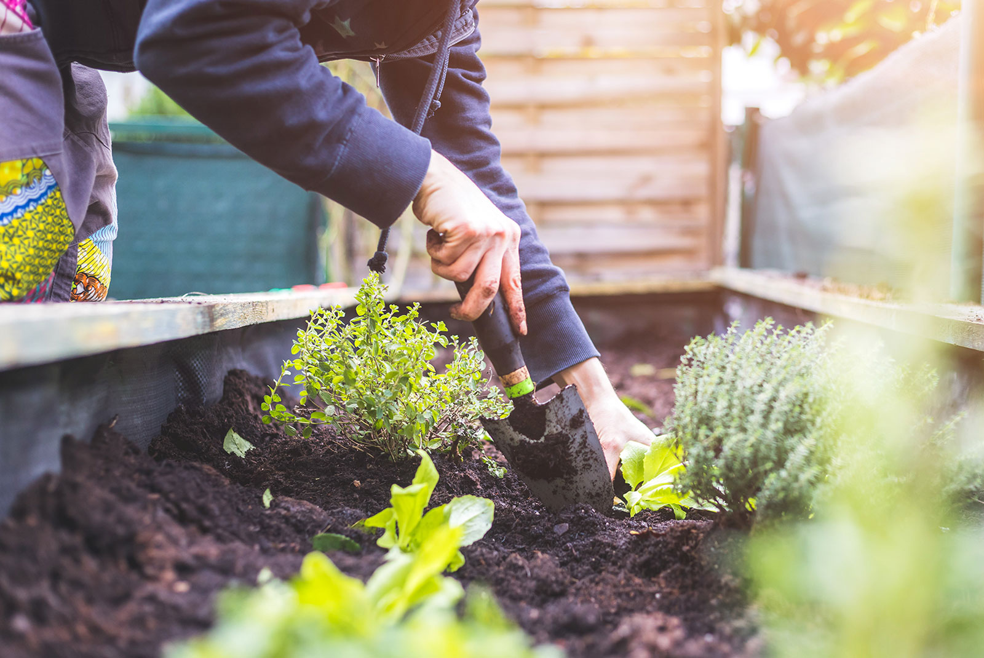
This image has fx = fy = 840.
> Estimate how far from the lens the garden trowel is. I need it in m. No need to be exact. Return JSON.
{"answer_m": 0.88}
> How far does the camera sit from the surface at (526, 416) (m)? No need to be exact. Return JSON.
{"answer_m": 0.89}
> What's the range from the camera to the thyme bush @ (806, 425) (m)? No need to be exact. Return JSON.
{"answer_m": 0.69}
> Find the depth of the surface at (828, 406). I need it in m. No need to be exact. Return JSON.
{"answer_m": 0.68}
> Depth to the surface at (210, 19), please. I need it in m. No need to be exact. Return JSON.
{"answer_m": 0.65}
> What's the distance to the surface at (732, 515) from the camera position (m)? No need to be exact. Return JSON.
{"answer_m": 0.73}
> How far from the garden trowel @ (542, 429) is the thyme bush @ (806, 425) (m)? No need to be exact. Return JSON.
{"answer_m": 0.28}
